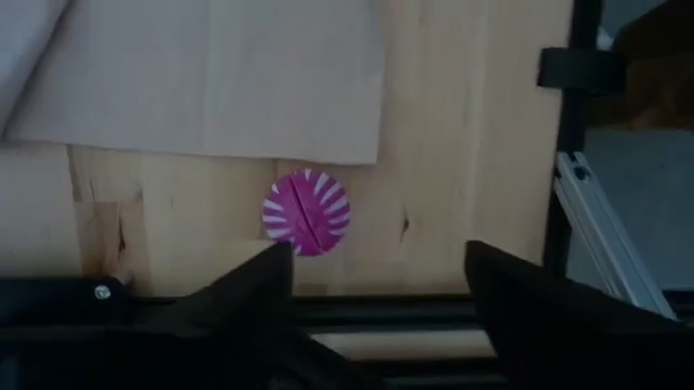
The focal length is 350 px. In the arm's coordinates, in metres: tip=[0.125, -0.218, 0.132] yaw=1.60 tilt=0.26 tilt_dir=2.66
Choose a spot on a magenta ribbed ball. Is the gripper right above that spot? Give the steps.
Magenta ribbed ball: at (306, 211)
Where the gripper would land: (344, 208)
Gap right in the image ≈ -0.023 m
Gap up in the image ≈ 0.000 m
Image right, in the arm's axes = (cos(yaw), sin(yaw)) = (cos(1.60), sin(1.60)) = (-0.029, 1.000)
Image up, in the arm's axes = (-sin(yaw), cos(yaw)) = (-1.000, -0.029)
Move = gap right × image right + gap up × image up = -0.023 × (-0.029, 1.000) + 0.000 × (-1.000, -0.029) = (0.001, -0.023) m
Goal = tip + move = (0.125, -0.218) + (0.001, -0.023) = (0.126, -0.241) m
Distance to move = √(0.001² + (-0.023)²) = 0.023 m
Lined up (within 0.02 m)? 0.023 ≥ 0.02, so no
